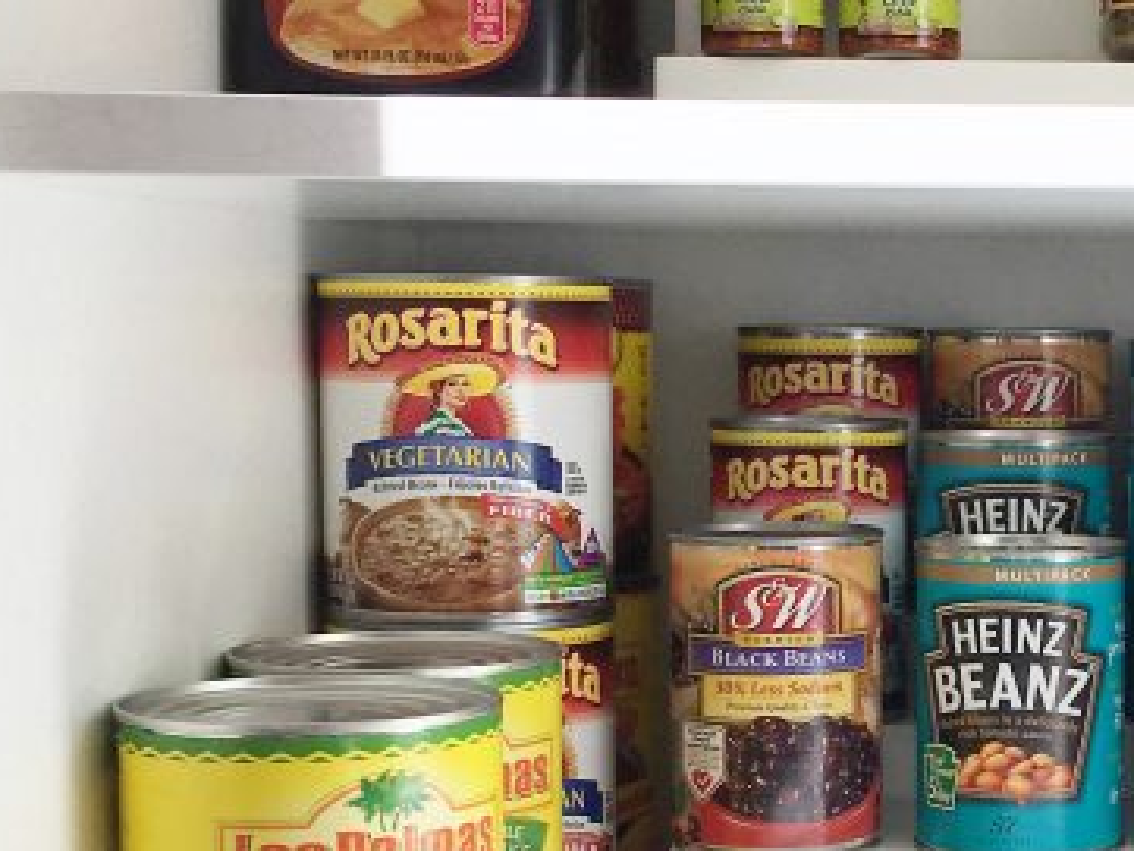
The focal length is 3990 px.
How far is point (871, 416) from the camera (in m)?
1.24
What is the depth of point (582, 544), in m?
1.18
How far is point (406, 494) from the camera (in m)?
1.16
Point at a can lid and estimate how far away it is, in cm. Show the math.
Pixel: (309, 708)
Opposite edges: (114, 711), (497, 701)
Size in pixels = √((497 - 114)² + (711 - 701)²) = 383 px
True size ≈ 10.1 cm
Distance = focal length · true size / size in pixels = 3990 · 10.1 / 383 = 105.2 cm
